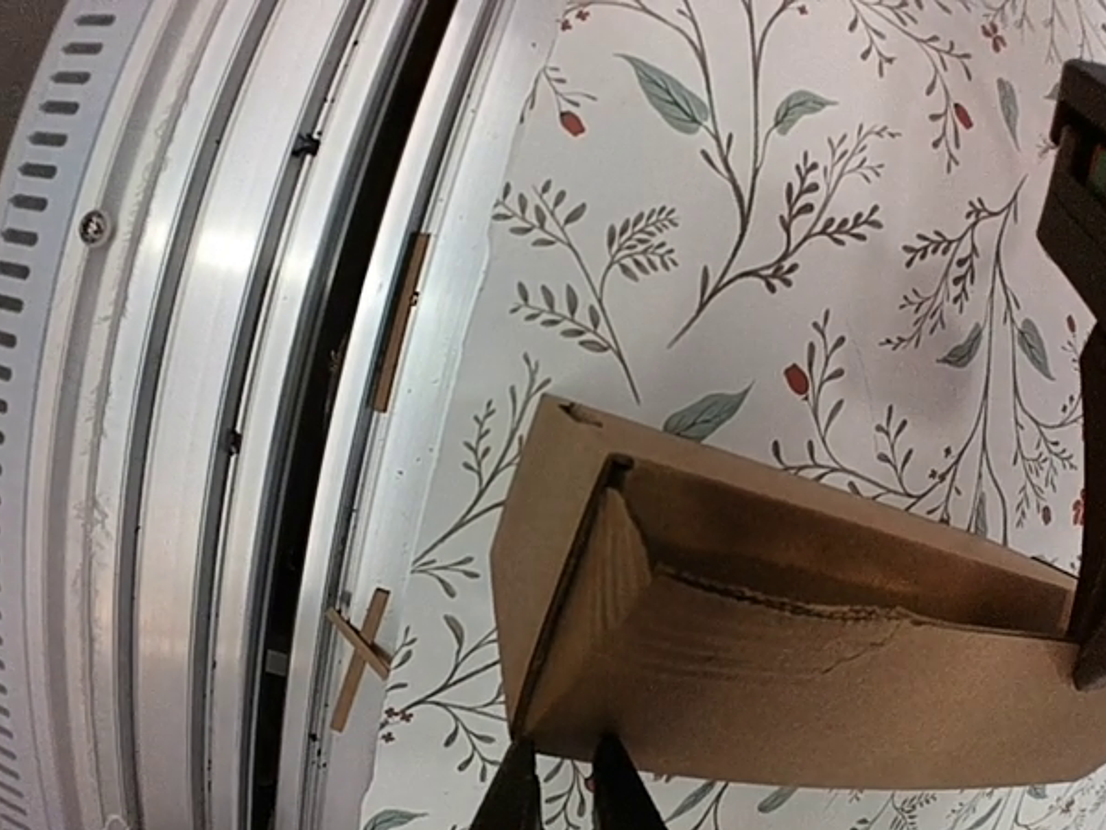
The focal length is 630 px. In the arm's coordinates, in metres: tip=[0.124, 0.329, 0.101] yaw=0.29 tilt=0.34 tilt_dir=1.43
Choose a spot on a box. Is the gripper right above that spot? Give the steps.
Box: pixel (765, 626)
Where the gripper would land: (517, 578)
Error right in the image ≈ 0.027 m
Error up in the image ≈ 0.027 m (measured in the arm's xy plane; from this camera angle, the point appears below the landing spot)
Image right, in the arm's axes = (cos(yaw), sin(yaw)) = (cos(0.29), sin(0.29)) = (0.958, 0.286)
Image up, in the arm's axes = (-sin(yaw), cos(yaw)) = (-0.286, 0.958)
Move = error right × image right + error up × image up = 0.027 × (0.958, 0.286) + 0.027 × (-0.286, 0.958) = (0.018, 0.034) m
New position = tip + move = (0.124, 0.329) + (0.018, 0.034) = (0.142, 0.363) m
Distance to move = √(0.018² + 0.034²) = 0.038 m
Lined up (within 0.02 m)? 0.038 ≥ 0.02, so no
